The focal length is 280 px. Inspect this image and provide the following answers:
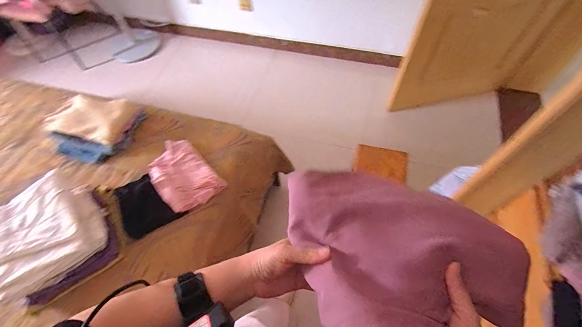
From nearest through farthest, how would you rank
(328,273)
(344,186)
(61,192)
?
(328,273), (344,186), (61,192)

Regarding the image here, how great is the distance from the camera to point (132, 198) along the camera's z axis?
97.0 centimetres

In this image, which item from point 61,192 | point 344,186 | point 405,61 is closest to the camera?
point 344,186

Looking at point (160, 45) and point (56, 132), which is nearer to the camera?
point (56, 132)

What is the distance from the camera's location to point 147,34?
2269mm

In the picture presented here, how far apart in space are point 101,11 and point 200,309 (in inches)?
100.07

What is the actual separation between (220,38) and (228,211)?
5.417ft

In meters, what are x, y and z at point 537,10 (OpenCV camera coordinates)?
(1.208, -0.752, 1.372)

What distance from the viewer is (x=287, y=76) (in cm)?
227.6

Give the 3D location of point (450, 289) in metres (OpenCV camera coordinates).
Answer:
(0.187, 0.147, 0.328)

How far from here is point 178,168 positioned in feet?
3.356

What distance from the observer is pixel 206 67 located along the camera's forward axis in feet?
7.319

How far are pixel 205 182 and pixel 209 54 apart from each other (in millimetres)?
1546

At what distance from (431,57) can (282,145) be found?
129.2cm

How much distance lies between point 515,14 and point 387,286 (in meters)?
1.708

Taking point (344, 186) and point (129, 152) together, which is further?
point (129, 152)

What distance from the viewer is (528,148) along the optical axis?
51.5cm

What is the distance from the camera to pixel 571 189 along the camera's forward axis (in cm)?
52.1

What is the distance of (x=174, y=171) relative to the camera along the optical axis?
3.313 ft

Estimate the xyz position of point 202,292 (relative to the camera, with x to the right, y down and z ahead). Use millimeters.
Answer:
(-107, 156, 339)

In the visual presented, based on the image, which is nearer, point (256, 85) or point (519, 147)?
point (519, 147)

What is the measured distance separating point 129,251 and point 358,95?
185.7 cm

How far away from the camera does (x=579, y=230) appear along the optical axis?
1.568ft
